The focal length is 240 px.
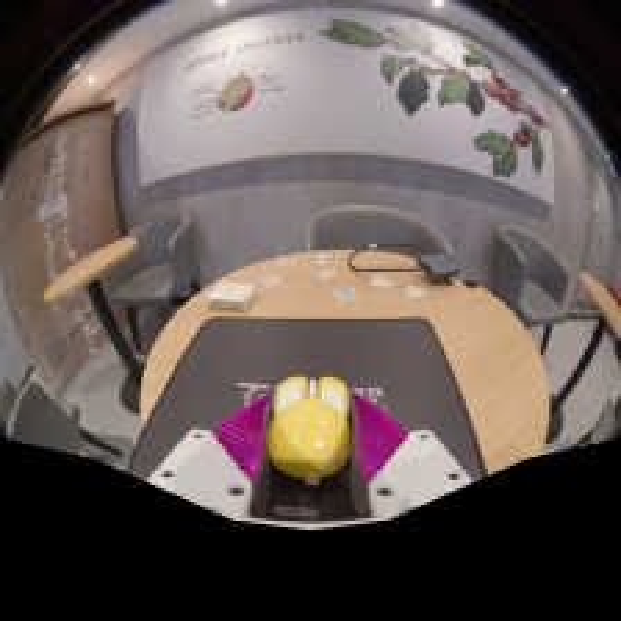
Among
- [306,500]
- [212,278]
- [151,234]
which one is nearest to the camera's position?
[306,500]

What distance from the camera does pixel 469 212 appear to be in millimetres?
1176

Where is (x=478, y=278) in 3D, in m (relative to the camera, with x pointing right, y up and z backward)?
(1.213, 0.225, -1.444)

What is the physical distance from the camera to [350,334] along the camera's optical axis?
28.3cm

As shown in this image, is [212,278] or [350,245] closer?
[350,245]

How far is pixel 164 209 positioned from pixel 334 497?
1841mm

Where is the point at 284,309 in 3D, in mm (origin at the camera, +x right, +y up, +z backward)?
(-38, 1, -341)

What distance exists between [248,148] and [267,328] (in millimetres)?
1268

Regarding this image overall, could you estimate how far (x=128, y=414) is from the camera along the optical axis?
952 mm

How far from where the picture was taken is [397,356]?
0.812 ft

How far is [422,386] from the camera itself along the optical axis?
0.210m

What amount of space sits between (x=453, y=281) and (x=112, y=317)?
1295 mm

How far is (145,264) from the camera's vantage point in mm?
1422

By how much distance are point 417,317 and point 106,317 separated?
120.7cm

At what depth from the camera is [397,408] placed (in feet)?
0.629

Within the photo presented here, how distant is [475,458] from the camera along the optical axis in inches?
5.28

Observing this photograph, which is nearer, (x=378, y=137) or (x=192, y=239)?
(x=378, y=137)

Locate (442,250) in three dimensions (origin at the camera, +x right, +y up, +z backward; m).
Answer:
(0.547, 0.245, -0.887)

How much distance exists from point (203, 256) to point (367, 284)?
1.508 m

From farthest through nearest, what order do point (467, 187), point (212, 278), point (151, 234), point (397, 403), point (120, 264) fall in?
point (212, 278) > point (151, 234) > point (120, 264) > point (467, 187) > point (397, 403)

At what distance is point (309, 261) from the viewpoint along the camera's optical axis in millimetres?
478

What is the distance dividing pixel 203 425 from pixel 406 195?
1.419m
